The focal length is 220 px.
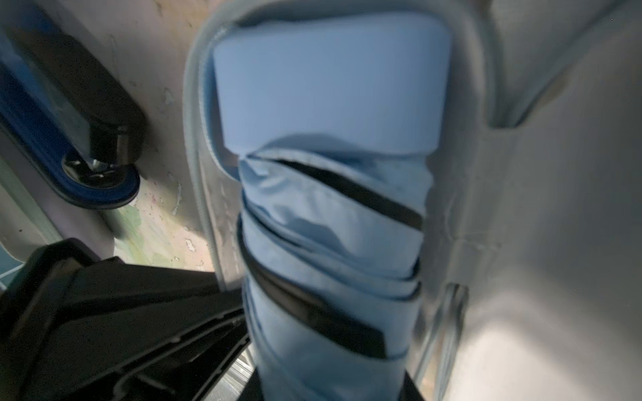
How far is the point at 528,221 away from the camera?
0.223 feet

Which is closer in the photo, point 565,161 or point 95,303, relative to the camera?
point 565,161

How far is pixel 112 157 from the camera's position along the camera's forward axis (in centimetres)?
12.3

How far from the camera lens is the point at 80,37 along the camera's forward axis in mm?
122

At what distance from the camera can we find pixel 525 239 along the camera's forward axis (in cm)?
7.0

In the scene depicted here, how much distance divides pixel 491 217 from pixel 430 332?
0.202ft

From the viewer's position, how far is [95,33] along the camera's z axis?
11.5cm

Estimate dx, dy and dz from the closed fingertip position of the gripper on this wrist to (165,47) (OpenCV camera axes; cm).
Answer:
(-7.1, -11.6, 0.4)

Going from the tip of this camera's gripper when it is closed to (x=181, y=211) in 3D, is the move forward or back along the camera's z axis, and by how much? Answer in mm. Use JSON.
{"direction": "forward", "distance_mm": 68}

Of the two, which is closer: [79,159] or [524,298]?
[524,298]

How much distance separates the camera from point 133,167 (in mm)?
157

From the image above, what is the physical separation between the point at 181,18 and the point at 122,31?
1.71 inches

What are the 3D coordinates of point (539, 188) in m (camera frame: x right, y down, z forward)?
(0.060, -0.005, 0.063)

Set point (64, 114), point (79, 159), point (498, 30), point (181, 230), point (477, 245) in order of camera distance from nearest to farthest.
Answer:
1. point (498, 30)
2. point (477, 245)
3. point (64, 114)
4. point (79, 159)
5. point (181, 230)

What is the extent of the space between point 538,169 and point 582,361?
7.3cm

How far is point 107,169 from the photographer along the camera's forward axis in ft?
0.47

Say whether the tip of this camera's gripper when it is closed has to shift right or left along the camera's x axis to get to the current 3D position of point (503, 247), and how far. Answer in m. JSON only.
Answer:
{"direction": "right", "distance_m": 0.059}

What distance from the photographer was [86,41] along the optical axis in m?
0.12

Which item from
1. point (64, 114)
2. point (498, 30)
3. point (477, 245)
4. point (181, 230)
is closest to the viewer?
point (498, 30)

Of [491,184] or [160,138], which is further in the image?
[160,138]

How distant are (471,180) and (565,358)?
0.247 ft

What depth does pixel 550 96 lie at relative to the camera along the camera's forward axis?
0.05 meters

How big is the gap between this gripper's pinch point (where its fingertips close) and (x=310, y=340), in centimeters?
4.6

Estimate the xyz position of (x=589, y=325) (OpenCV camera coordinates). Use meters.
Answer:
(0.087, 0.036, 0.074)

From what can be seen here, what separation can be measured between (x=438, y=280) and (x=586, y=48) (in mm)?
73

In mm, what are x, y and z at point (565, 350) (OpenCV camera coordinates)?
(87, 48, 81)

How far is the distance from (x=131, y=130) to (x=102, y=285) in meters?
0.07
